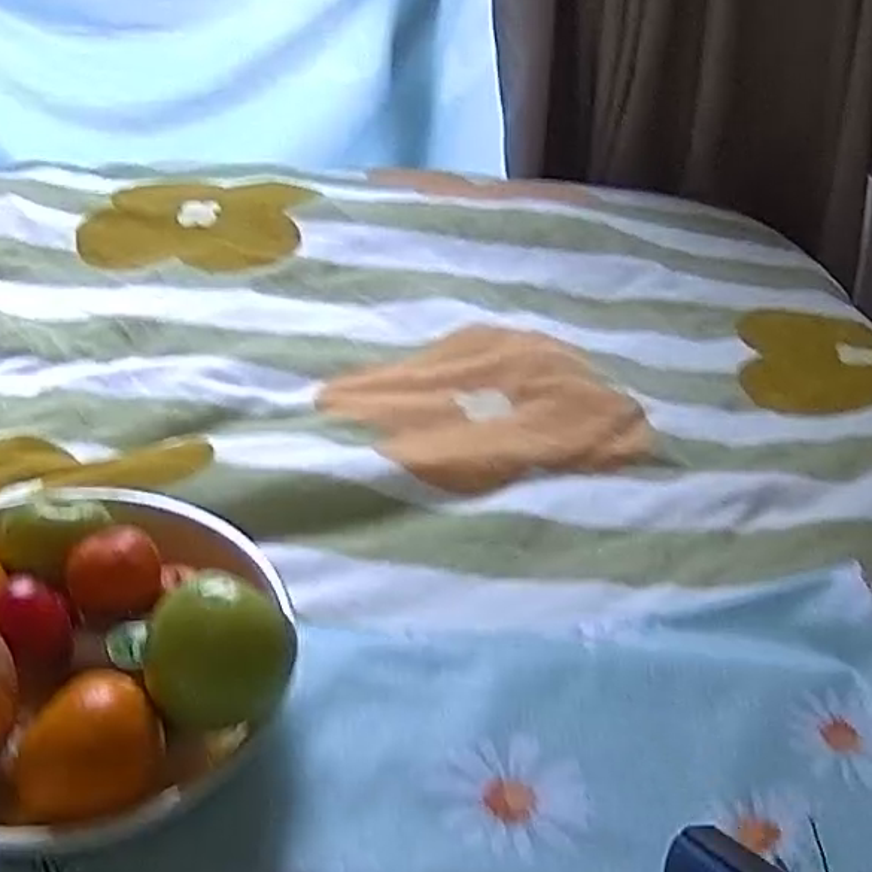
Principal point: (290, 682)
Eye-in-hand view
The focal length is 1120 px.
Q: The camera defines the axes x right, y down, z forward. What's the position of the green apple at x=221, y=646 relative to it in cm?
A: (-3.5, 2.4, 38.3)
